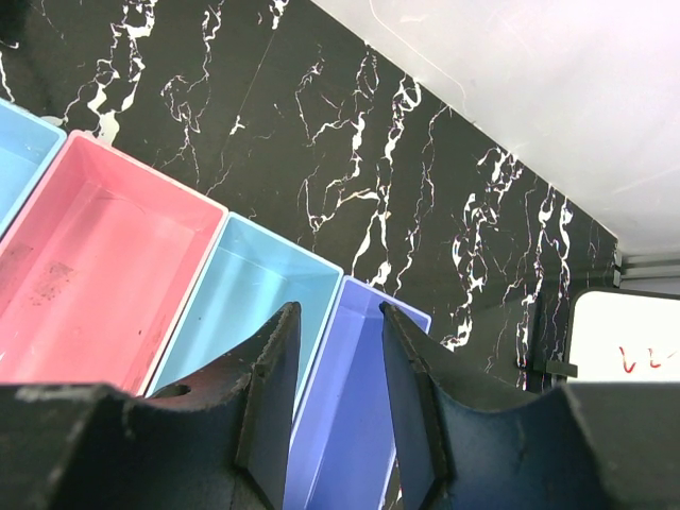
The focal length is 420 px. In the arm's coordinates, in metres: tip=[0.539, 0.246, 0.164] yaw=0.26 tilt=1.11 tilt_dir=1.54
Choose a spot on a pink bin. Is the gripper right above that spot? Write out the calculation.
Pink bin: at (104, 250)
Spot straight below the gripper: (228, 320)
Offset right in the image ≈ -0.074 m
Offset up in the image ≈ 0.039 m
Image right, in the arm's axes = (cos(yaw), sin(yaw)) = (cos(0.26), sin(0.26)) = (0.966, 0.257)
Image up, in the arm's axes = (-sin(yaw), cos(yaw)) = (-0.257, 0.966)
Move = offset right × image right + offset up × image up = -0.074 × (0.966, 0.257) + 0.039 × (-0.257, 0.966) = (-0.082, 0.019) m
Goal = tip + move = (0.539, 0.246) + (-0.082, 0.019) = (0.457, 0.265) m
Distance to move = √((-0.082)² + 0.019²) = 0.084 m
Lined up (within 0.02 m)? 0.084 ≥ 0.02, so no
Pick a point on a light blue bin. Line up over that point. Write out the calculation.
Light blue bin: at (32, 142)
Spot straight below the gripper: (228, 320)
Offset right in the image ≈ -0.109 m
Offset up in the image ≈ 0.081 m
Image right, in the arm's axes = (cos(yaw), sin(yaw)) = (cos(0.26), sin(0.26)) = (0.966, 0.257)
Image up, in the arm's axes = (-sin(yaw), cos(yaw)) = (-0.257, 0.966)
Move = offset right × image right + offset up × image up = -0.109 × (0.966, 0.257) + 0.081 × (-0.257, 0.966) = (-0.126, 0.050) m
Goal = tip + move = (0.539, 0.246) + (-0.126, 0.050) = (0.413, 0.296) m
Distance to move = √((-0.126)² + 0.050²) = 0.136 m
Lined up before moving (within 0.02 m)? 0.136 ≥ 0.02, so no
